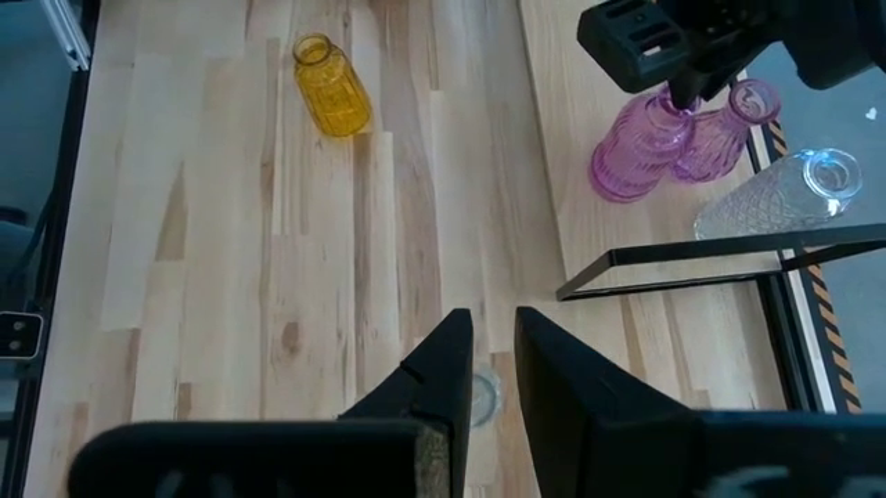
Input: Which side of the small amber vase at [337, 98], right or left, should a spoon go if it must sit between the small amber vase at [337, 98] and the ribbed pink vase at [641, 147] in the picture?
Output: right
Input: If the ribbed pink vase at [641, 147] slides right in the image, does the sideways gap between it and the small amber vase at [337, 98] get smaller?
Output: no
